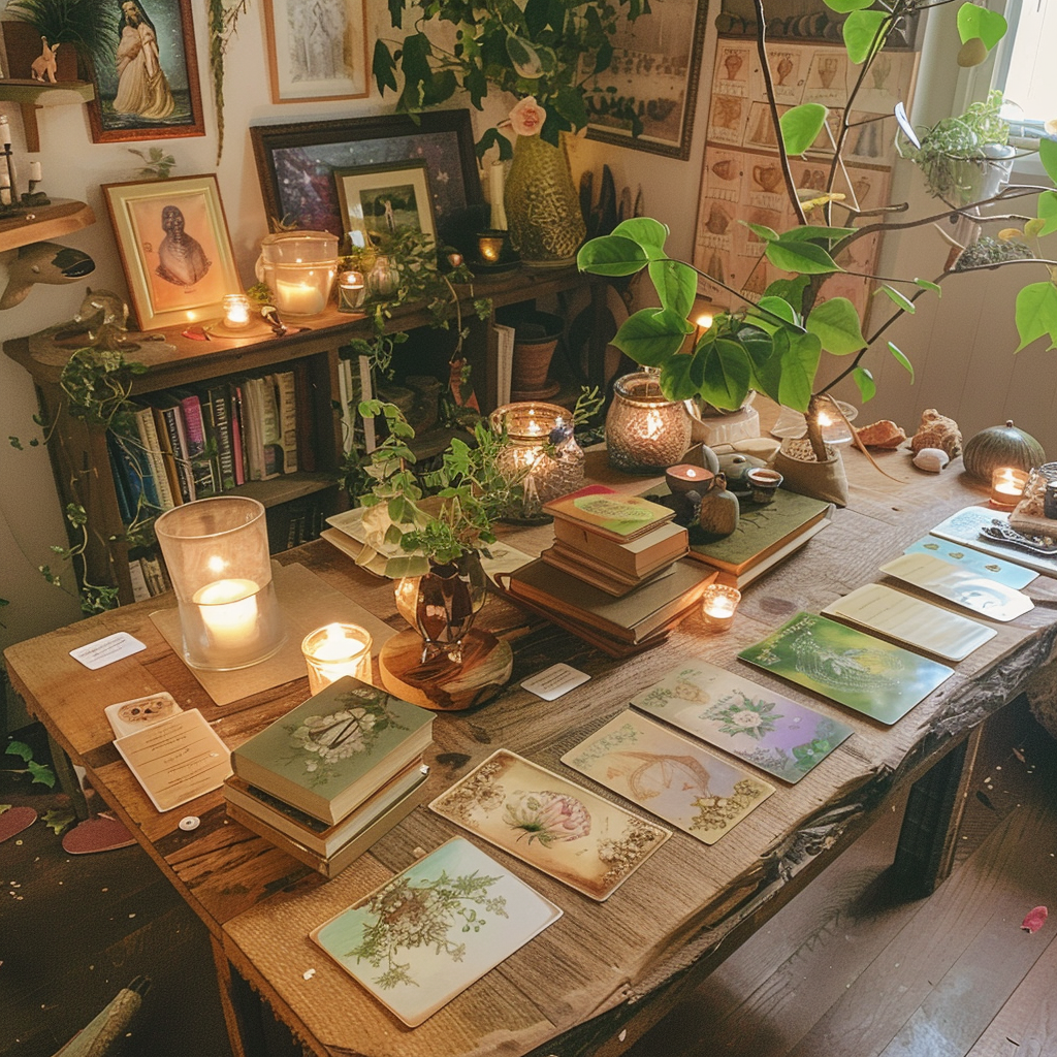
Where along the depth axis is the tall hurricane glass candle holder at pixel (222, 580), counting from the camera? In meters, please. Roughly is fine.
About 1.56 m.

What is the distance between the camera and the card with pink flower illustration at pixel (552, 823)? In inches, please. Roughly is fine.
Approximately 53 in.

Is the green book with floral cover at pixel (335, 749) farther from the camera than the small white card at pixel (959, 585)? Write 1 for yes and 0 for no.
0

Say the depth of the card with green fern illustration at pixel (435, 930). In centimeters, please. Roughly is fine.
That's 125 cm.

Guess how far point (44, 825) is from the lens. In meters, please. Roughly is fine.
Approximately 2.06 m.

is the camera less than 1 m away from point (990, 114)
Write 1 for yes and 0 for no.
0

